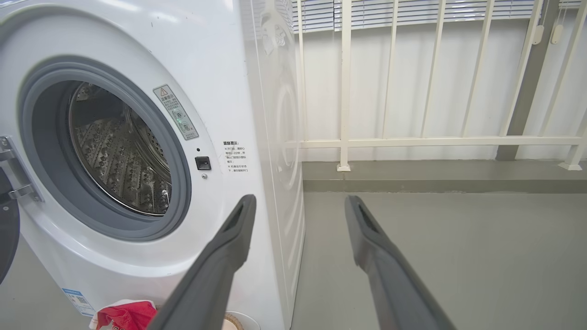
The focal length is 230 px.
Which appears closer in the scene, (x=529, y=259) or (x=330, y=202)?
(x=529, y=259)

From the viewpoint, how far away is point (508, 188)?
3.290ft

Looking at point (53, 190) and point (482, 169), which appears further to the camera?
point (482, 169)

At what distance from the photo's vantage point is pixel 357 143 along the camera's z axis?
3.579 feet

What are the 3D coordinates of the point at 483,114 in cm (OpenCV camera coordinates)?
(95.2, -23.9, 106.1)

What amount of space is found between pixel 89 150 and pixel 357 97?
3.350ft

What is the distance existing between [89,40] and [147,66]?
0.09 m

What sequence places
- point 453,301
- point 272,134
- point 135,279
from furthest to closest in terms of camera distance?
point 453,301 > point 135,279 > point 272,134

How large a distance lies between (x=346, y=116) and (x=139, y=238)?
896mm

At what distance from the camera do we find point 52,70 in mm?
322

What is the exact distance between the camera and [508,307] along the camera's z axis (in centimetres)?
51.0

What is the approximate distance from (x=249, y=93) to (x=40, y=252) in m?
0.64

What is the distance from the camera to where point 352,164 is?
1.22 meters

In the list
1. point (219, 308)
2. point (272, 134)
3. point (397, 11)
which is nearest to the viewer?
point (219, 308)

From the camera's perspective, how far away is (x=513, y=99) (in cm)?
97.5

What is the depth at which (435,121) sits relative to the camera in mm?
1094

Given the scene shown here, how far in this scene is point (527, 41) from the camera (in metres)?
0.88

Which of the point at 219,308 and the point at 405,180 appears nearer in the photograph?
the point at 219,308

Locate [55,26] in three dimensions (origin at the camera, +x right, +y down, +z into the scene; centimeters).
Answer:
(-32.2, -18.8, 29.2)

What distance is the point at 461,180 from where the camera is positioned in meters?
1.02

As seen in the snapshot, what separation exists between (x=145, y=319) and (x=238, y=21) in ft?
1.79

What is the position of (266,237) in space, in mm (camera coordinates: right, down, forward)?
(-37, 119, 360)

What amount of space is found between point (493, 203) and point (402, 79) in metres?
0.66
